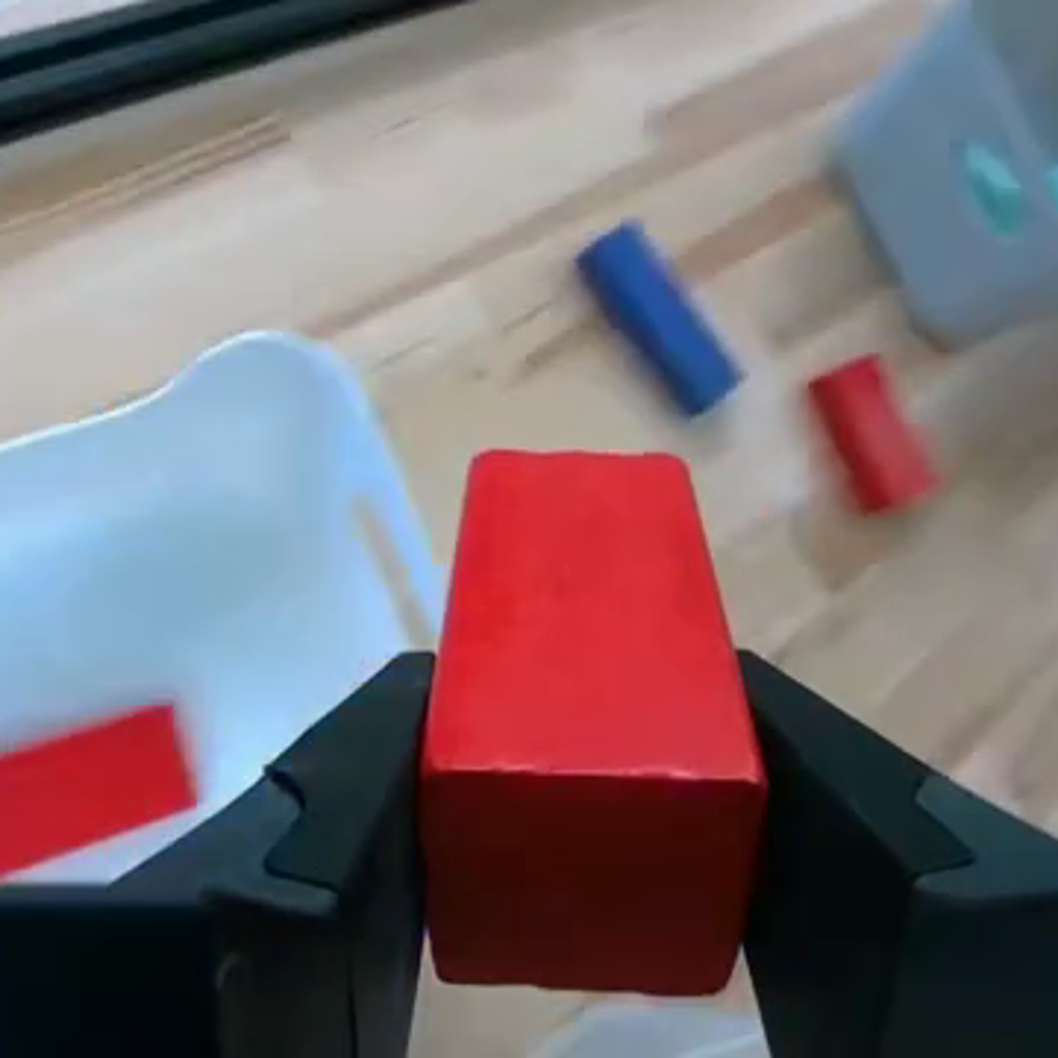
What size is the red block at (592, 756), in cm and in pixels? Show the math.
True size ≈ 6.1 cm
Edges: (585, 988), (603, 454)
Size in the image = √((603 - 585)² + (988 - 454)²) = 534 px
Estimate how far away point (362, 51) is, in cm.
34.5
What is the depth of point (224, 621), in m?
0.283
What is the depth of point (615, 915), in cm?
8.4
